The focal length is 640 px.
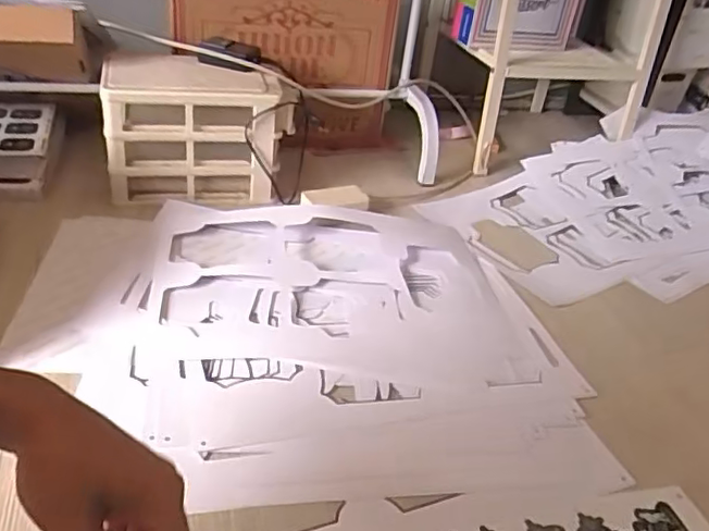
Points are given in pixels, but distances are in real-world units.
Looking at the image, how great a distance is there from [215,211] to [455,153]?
1.675 ft

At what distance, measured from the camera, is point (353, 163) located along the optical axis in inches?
49.11

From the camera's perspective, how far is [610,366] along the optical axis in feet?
2.611

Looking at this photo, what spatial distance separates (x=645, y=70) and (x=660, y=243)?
35.6 centimetres

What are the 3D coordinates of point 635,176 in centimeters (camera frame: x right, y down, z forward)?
(53.3, -16.8, 121.9)

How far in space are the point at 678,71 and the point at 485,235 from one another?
0.639m

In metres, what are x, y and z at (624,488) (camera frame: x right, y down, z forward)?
(0.280, 0.230, 0.665)

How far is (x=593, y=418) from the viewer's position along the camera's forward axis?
2.410 feet

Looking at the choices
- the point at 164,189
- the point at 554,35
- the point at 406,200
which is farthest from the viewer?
the point at 554,35

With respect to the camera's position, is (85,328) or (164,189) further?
(164,189)

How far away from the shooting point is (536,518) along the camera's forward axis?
623 millimetres

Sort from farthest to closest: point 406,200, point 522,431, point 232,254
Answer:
1. point 406,200
2. point 232,254
3. point 522,431

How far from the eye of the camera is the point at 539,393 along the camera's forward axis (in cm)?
76.3

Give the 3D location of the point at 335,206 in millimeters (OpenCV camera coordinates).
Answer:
(-30, -94, 1015)

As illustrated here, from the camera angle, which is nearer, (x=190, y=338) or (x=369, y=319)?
(x=190, y=338)

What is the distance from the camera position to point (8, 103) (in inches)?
42.05

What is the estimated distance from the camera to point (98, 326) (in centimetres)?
76.6

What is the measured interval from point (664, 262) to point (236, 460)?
2.514 ft

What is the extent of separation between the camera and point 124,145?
959 mm

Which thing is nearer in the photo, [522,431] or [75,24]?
[522,431]

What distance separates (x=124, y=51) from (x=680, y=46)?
1.071 m

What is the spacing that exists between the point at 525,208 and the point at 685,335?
1.172 ft

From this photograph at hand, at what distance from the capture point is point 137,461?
359 millimetres
